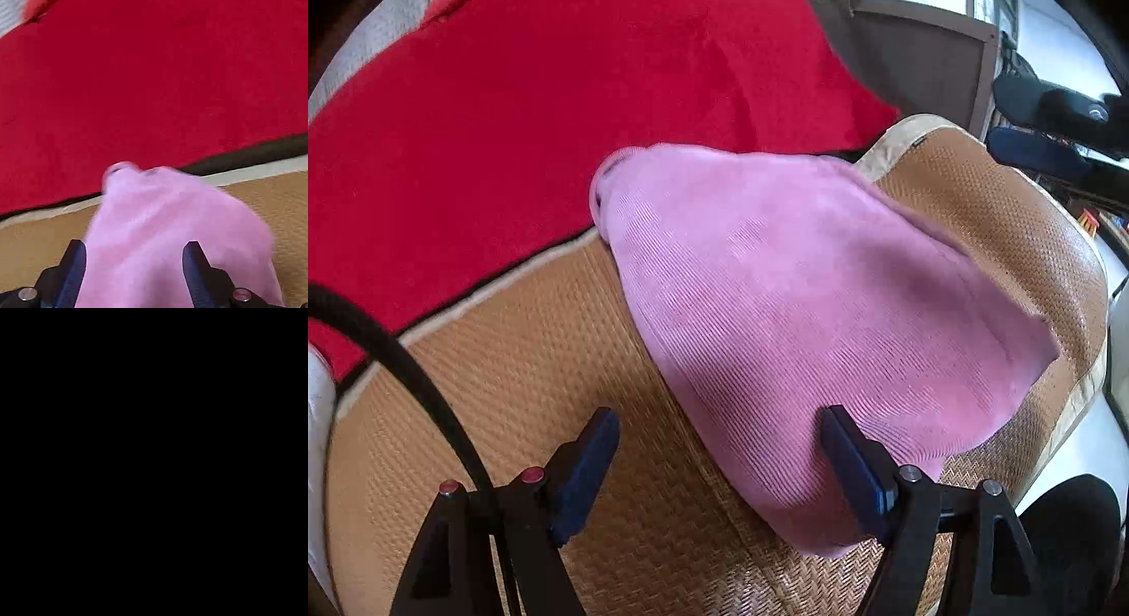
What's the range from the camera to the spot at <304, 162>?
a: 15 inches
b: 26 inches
a
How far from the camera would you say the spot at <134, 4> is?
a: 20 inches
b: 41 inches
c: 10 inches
a
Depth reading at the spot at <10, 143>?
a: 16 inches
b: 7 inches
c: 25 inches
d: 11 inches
c
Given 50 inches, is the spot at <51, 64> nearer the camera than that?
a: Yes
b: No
a
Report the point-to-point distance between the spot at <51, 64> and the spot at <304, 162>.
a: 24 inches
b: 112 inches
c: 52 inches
a
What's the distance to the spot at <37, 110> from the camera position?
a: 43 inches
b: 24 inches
b
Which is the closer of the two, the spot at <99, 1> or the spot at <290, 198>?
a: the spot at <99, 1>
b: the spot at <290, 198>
b
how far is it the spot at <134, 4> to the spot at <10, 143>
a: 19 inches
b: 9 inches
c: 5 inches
a
